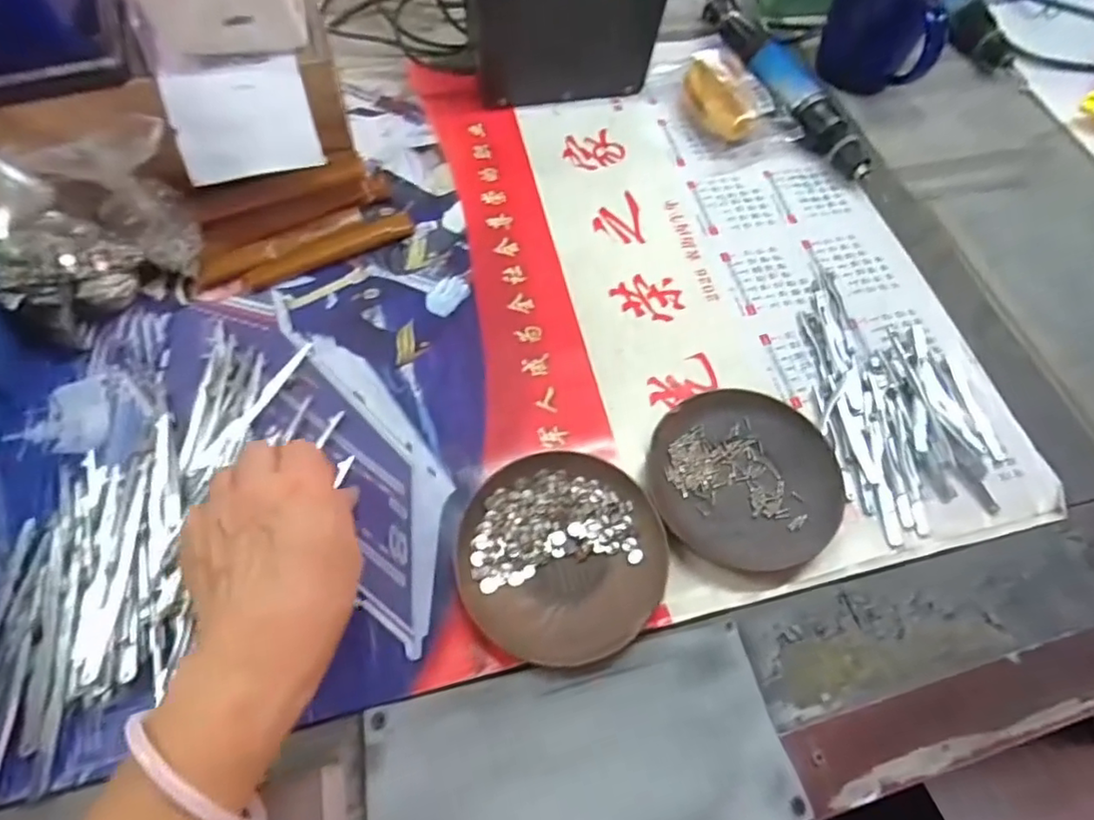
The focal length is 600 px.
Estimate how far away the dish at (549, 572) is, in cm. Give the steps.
Opposite edges: (562, 450), (562, 668)
True size across the line of sight: about 12.4 cm
Size in pixels = 668 - 450 = 218 px
Depth = focal length * true size / size in pixels = 600 * 12.4 / 218 = 34.1 cm
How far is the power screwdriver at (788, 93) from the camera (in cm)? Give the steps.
Opposite edges: (727, 3), (863, 178)
True size across the line of sight: about 20.1 cm
Size in pixels = sqrt((863 - 727)^2 + (178 - 3)^2) = 222 px
Depth = focal length * true size / size in pixels = 600 * 20.1 / 222 = 54.3 cm
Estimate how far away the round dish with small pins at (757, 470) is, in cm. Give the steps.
Opposite edges: (646, 481), (844, 481)
True size across the line of sight: about 12.3 cm
Size in pixels = 844 - 646 = 198 px
Depth = focal length * true size / size in pixels = 600 * 12.3 / 198 = 37.3 cm
